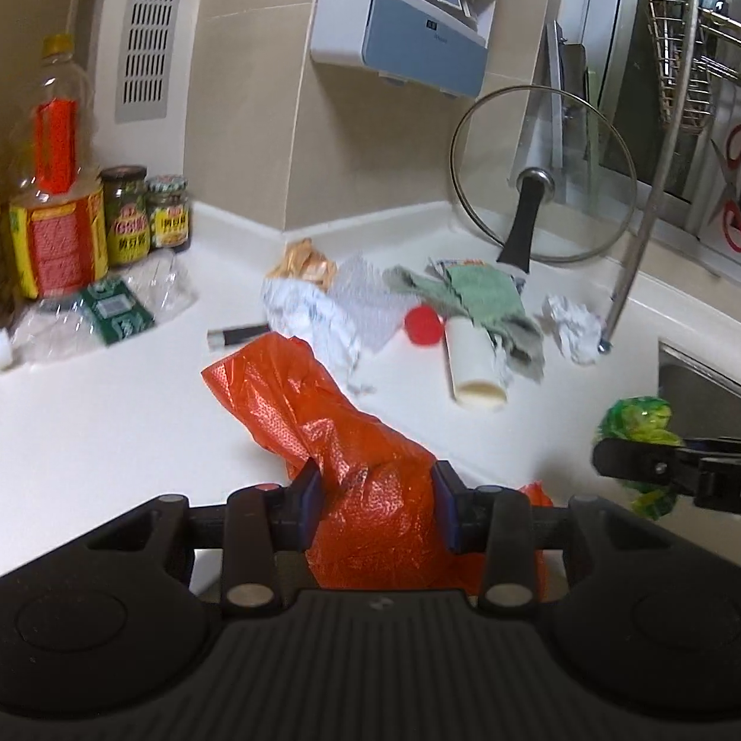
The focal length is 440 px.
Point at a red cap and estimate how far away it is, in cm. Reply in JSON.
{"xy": [422, 325], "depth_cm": 43.8}
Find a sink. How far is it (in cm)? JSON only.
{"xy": [735, 401], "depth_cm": 55.8}
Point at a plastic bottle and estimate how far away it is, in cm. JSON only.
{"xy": [95, 321], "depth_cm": 35.0}
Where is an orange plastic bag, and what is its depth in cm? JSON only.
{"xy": [345, 454], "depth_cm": 14.7}
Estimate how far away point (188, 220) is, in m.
0.571
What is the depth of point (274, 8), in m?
0.372
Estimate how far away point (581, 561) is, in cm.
7.3
